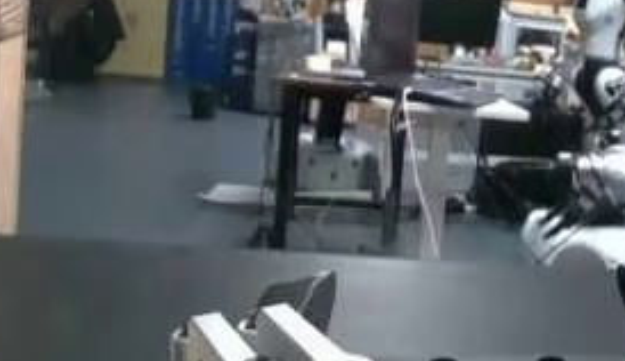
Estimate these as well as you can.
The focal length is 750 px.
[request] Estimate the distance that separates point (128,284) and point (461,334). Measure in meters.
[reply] 0.230m.
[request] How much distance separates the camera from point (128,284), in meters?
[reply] 0.549m.
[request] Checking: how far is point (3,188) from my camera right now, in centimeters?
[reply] 223.0cm.
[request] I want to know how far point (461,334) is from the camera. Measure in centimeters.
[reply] 48.9cm.
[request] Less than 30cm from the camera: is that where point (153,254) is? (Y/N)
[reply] N.
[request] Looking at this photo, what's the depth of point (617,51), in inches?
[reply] 104.4in.
